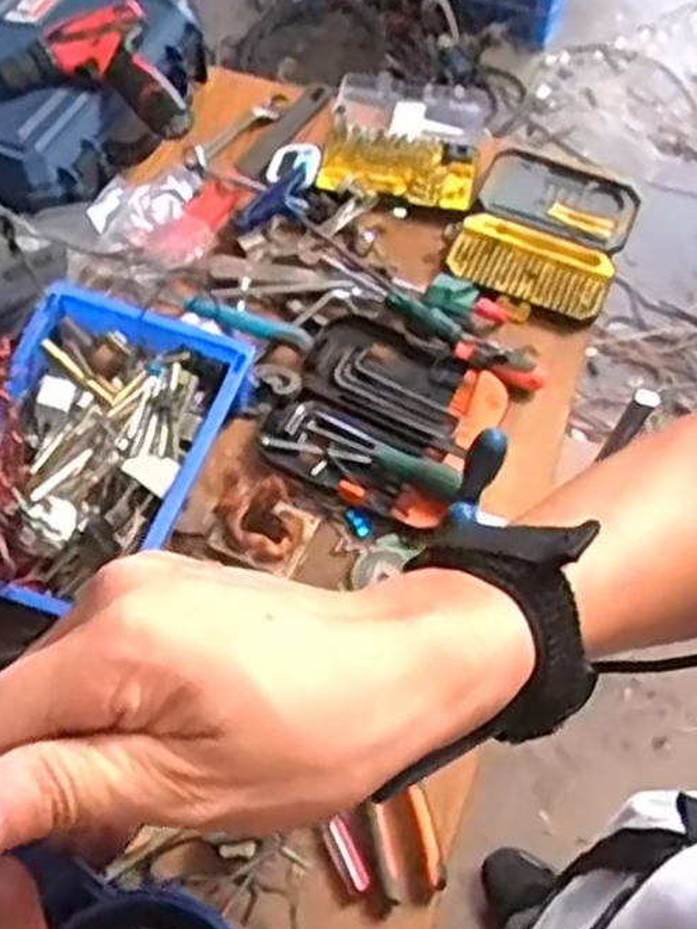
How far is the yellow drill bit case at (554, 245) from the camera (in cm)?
117.3
